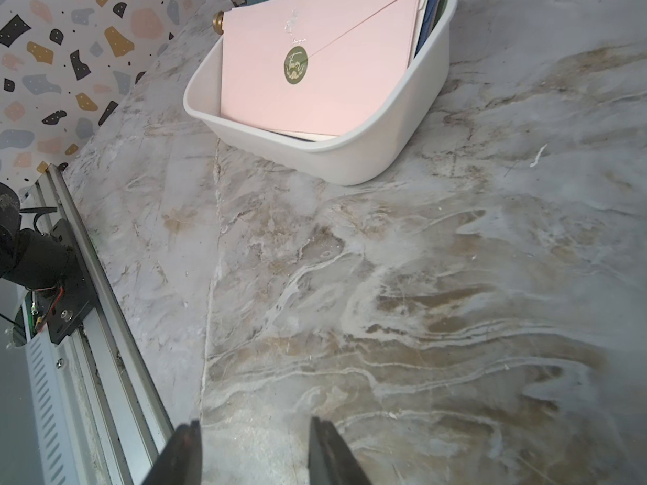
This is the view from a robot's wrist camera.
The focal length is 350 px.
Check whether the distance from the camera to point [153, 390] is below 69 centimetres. Yep.
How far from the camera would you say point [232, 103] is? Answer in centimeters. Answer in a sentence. It's about 37.3 centimetres away.
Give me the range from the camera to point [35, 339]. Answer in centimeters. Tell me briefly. Estimated at 37.5 centimetres.
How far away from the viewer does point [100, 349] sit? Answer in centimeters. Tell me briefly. Close to 33.1 centimetres.
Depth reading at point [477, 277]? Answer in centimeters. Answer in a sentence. The camera is 23.5 centimetres from point [477, 277].
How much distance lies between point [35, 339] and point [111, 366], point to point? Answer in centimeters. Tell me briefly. Roughly 16.0 centimetres.
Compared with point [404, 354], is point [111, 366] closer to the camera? Nope.
